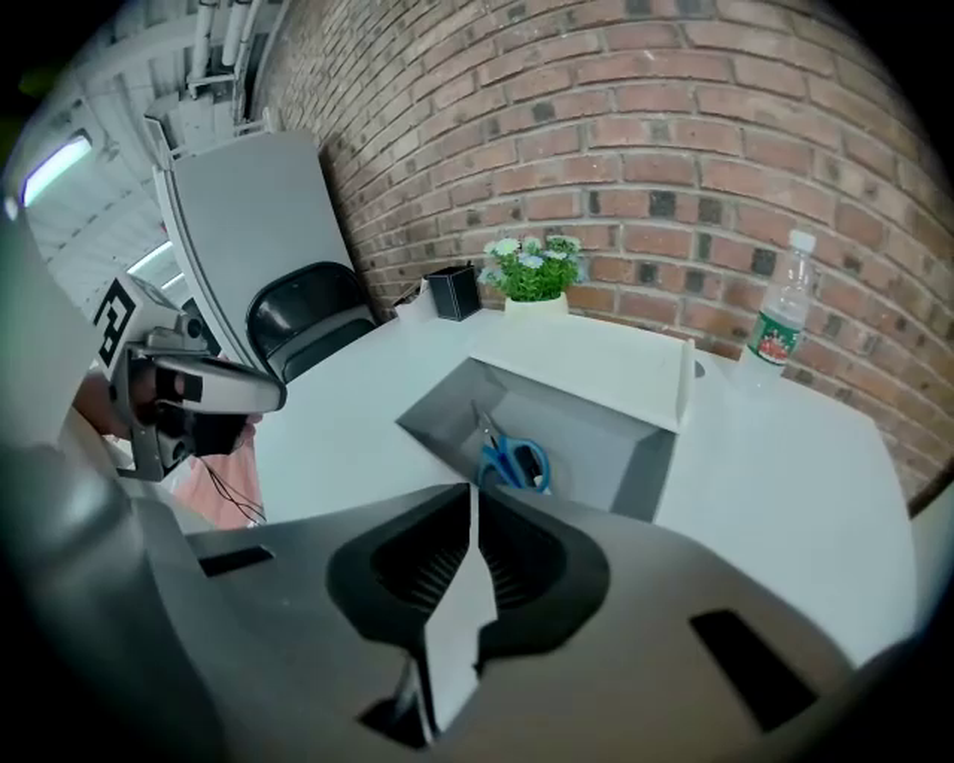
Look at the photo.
Input: Let's figure out how wide the black holder at (455, 289) is. Roughly is fine. Use a full sentence.
Output: The black holder at (455, 289) has a width of 111 mm.
Input: which of the potted plant at (534, 274) and the black holder at (455, 289) does the camera see from farther away
Use a full sentence.
Output: Checking the potted plant at (534, 274) against the black holder at (455, 289), the farther from the camera turns out to be the black holder.
